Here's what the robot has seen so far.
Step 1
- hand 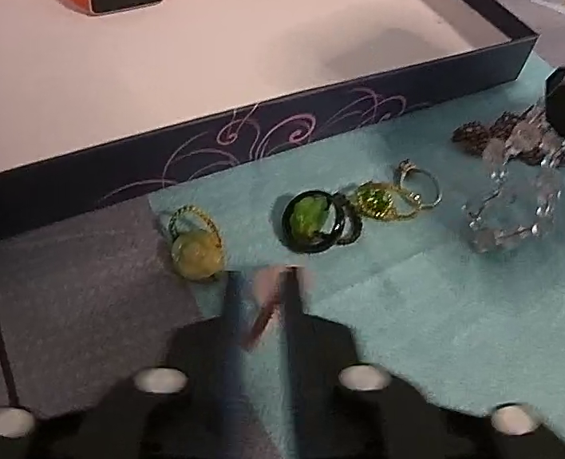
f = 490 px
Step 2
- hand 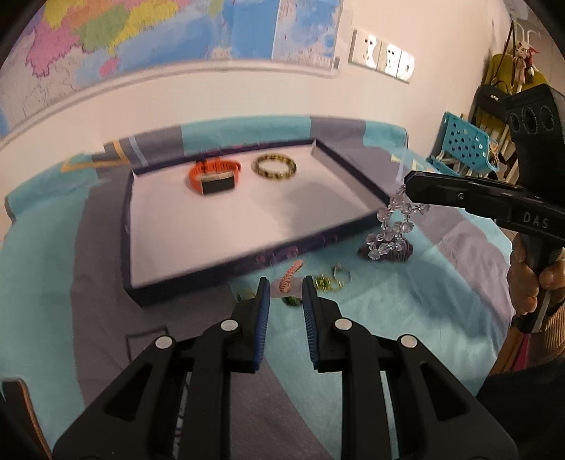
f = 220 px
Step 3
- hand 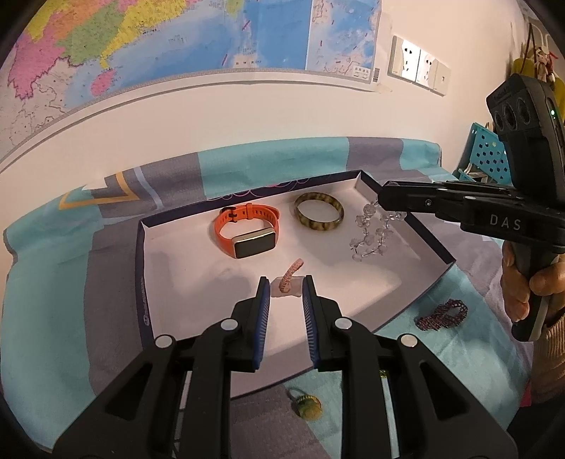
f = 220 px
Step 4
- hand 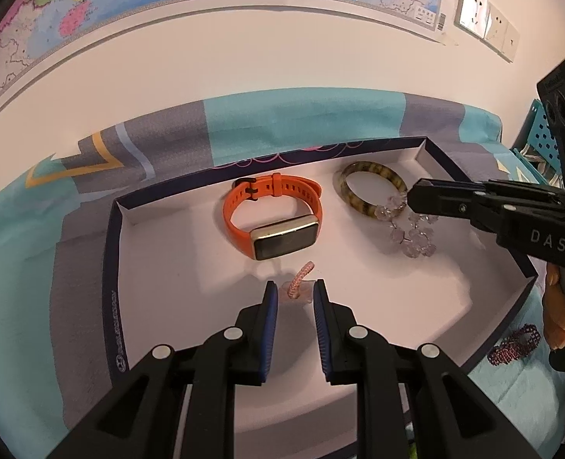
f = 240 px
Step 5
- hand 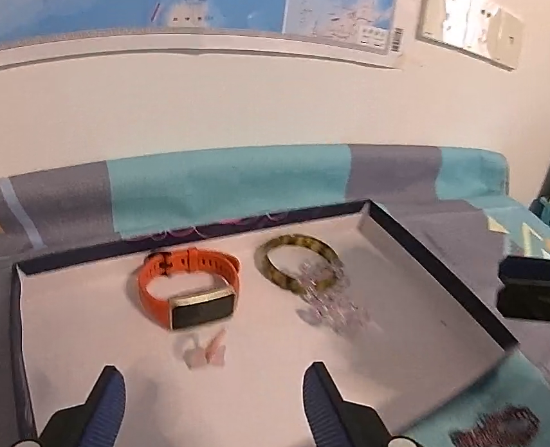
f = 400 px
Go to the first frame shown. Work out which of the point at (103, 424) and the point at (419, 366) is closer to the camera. the point at (103, 424)
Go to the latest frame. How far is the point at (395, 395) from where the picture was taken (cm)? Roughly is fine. 22 centimeters
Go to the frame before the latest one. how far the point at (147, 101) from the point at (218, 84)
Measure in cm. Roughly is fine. 7 centimeters
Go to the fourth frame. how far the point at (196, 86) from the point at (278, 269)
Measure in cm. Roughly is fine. 19 centimeters
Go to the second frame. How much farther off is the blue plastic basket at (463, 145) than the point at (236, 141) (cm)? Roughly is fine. 24 centimeters
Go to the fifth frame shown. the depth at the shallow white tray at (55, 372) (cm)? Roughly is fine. 19 centimeters
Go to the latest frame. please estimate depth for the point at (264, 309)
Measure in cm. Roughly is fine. 26 centimeters
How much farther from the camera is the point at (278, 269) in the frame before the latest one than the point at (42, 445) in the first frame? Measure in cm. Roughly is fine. 8 centimeters
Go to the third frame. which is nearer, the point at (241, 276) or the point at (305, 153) the point at (241, 276)
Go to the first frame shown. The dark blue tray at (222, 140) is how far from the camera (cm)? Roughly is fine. 17 centimeters
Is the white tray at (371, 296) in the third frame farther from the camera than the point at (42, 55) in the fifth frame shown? no
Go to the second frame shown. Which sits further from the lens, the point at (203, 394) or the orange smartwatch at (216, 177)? the orange smartwatch at (216, 177)
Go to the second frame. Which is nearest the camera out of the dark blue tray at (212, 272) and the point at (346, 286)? the dark blue tray at (212, 272)
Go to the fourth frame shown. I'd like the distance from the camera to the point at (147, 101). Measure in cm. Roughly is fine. 18 centimeters
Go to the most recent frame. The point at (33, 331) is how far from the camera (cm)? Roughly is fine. 20 centimeters
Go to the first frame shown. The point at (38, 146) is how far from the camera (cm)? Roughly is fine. 17 centimeters
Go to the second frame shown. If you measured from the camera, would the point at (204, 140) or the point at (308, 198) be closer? the point at (308, 198)
